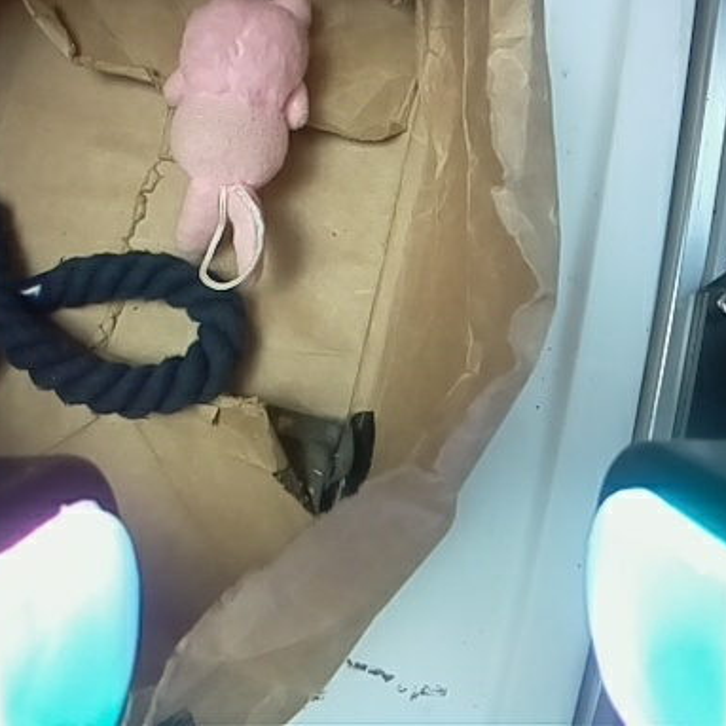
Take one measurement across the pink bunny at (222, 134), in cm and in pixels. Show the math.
True size ≈ 3.7 cm
Endpoints: (170, 134), (288, 136)
Size in the image = √((288 − 170)² + (136 − 134)²) = 118 px
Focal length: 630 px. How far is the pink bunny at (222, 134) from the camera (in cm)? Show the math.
Distance from the camera = focal length × true size ÷ size in the image = 630 × 3.7 ÷ 118 = 19.8 cm
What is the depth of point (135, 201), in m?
0.23
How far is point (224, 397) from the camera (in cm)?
20.1
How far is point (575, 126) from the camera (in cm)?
22.2
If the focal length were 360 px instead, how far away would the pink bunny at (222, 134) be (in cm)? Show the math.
Distance from the camera = focal length × true size ÷ size in the image = 360 × 3.7 ÷ 118 = 11.3 cm
